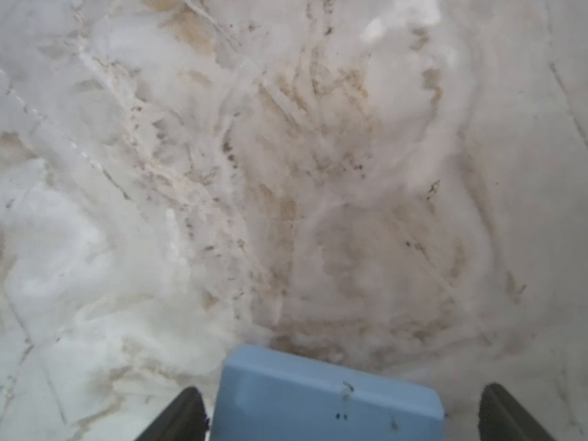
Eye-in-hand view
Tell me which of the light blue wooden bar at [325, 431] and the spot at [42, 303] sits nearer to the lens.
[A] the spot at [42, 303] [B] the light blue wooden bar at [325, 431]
B
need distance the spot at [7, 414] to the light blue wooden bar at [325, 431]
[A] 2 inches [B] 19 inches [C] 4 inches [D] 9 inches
C
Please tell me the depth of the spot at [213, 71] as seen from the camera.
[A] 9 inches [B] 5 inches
B
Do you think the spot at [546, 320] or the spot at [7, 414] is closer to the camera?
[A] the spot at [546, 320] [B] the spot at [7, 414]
A
